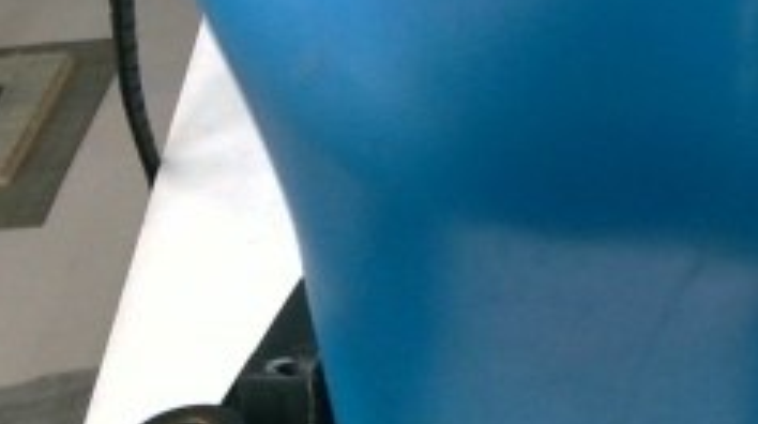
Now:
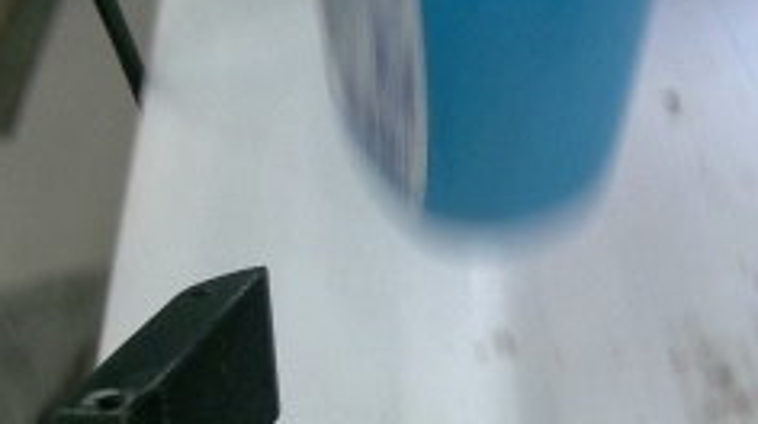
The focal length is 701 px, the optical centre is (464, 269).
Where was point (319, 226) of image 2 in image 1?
hidden
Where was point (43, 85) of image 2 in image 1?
[76, 174]
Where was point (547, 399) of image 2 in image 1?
out of view
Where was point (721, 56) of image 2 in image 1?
hidden
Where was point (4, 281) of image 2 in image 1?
[16, 364]
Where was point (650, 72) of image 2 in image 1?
hidden
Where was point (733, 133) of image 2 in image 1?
hidden
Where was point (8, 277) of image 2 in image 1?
[20, 361]
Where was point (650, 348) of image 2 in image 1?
out of view
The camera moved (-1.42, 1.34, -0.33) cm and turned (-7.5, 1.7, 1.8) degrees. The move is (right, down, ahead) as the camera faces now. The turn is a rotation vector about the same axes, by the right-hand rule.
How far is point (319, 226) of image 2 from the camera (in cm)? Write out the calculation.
Same point in image 1: hidden, so can't triangulate
Depth ~ 30.6 cm
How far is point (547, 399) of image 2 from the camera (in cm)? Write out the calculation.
Same point in image 1: out of view, so can't triangulate
Depth ~ 25.7 cm
